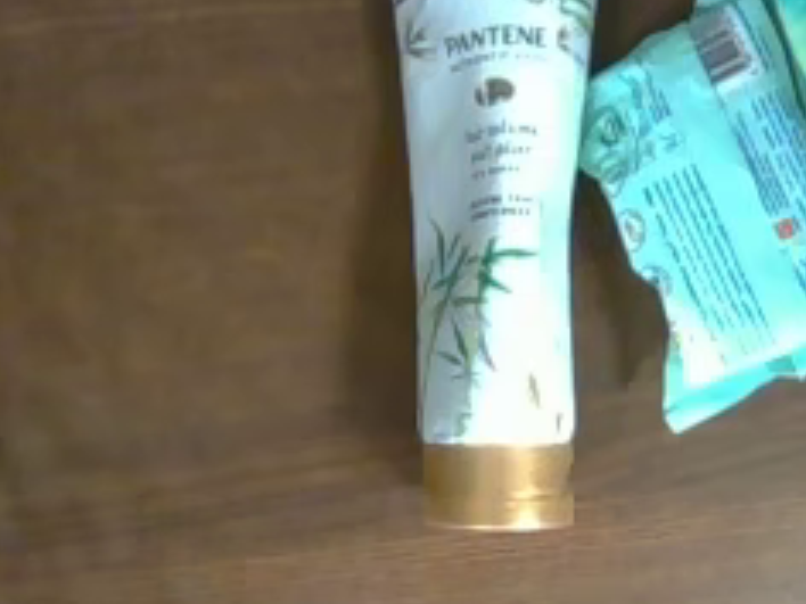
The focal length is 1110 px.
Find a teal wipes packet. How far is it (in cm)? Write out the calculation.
Location: (756, 250)
Endpoints: (673, 29), (802, 378)
Apparent size = sqrt((802 - 673)^2 + (378 - 29)^2) = 372 px
Physical size ≈ 11.2 cm
Depth = focal length * physical size / apparent size = 1110 * 11.2 / 372 = 33.4 cm
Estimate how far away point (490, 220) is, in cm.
32.2
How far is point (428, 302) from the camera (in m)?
0.336
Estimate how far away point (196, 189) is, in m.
0.364
